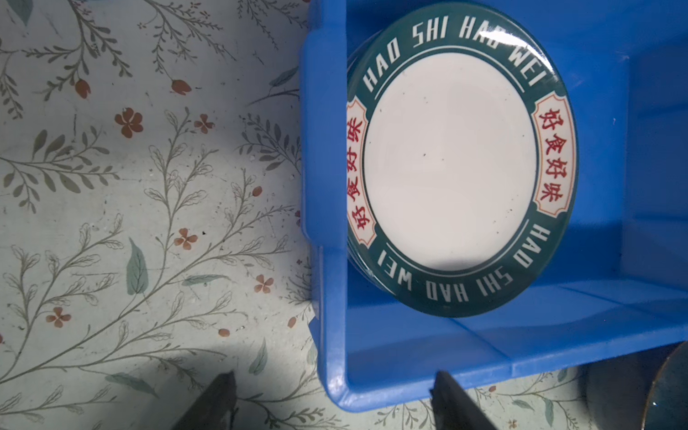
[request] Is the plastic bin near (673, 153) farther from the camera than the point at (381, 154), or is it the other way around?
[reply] the plastic bin near (673, 153)
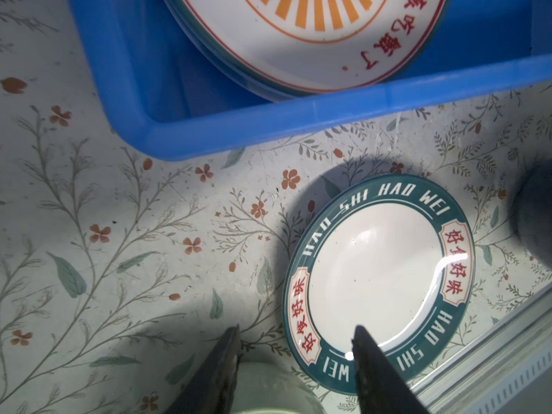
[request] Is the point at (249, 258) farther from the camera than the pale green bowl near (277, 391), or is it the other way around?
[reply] the point at (249, 258)
